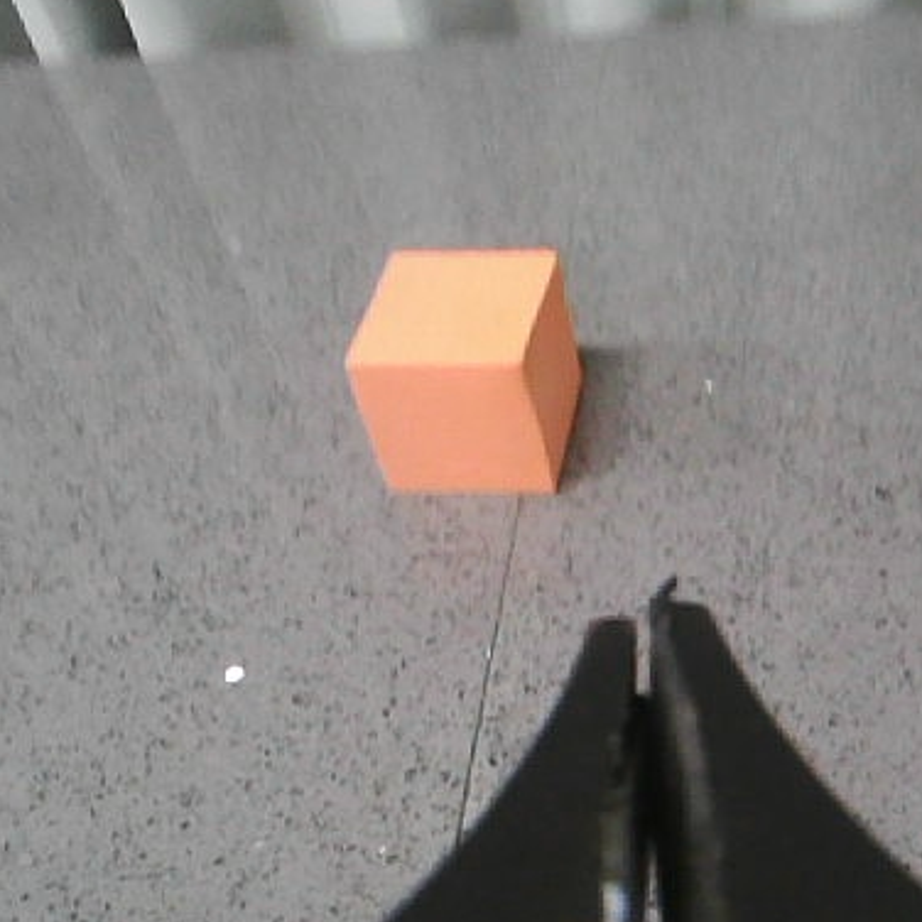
What is the Euclidean distance from the gripper fingertips to the orange block? Answer: 0.273 m.
